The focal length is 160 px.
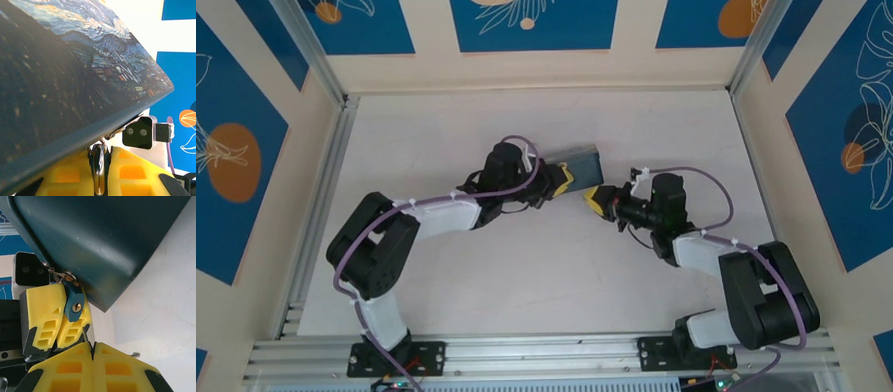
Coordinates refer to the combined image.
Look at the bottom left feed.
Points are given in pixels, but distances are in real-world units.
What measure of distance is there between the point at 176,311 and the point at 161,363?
9.8 cm

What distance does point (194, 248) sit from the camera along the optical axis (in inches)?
6.73

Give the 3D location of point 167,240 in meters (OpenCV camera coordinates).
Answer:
(0.088, -0.068, 0.207)

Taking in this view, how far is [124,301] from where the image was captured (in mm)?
360

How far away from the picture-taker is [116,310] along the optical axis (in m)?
0.42

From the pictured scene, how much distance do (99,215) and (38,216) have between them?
0.03 m

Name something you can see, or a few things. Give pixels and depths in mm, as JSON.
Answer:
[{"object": "tin", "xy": [100, 240], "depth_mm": 58}, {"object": "padlock", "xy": [73, 302], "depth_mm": 116}, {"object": "key", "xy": [84, 334], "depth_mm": 142}]

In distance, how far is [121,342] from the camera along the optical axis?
414 millimetres

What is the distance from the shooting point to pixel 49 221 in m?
0.06

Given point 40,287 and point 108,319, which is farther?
point 108,319

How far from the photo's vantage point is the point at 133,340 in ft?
1.12

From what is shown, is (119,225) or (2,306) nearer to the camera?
(119,225)

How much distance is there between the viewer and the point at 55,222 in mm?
62

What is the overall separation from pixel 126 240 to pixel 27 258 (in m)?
0.17

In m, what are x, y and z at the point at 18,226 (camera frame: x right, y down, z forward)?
(-0.043, -0.037, 0.085)

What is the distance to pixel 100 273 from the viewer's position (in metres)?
0.08

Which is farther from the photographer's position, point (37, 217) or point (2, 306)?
point (2, 306)

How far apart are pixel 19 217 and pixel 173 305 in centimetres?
20.1
